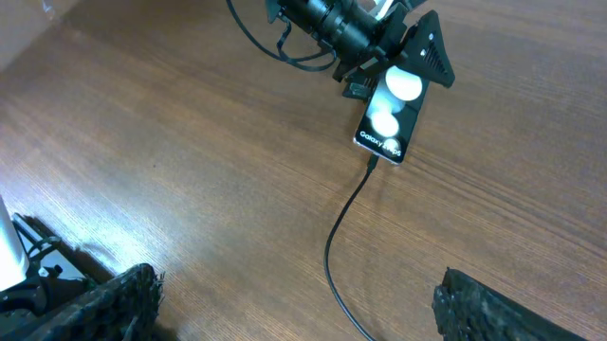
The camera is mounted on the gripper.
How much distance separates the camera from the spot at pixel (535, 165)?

372 millimetres

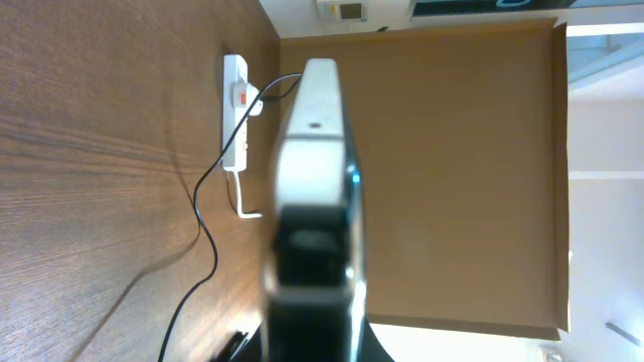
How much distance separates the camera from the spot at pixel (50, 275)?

255 millimetres

